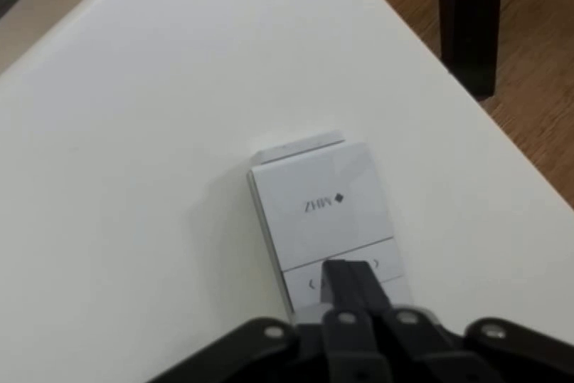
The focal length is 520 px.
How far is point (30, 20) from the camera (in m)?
0.54
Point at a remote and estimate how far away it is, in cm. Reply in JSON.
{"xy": [325, 211], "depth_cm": 17.7}
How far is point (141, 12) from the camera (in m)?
0.18
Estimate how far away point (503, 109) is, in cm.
90.4
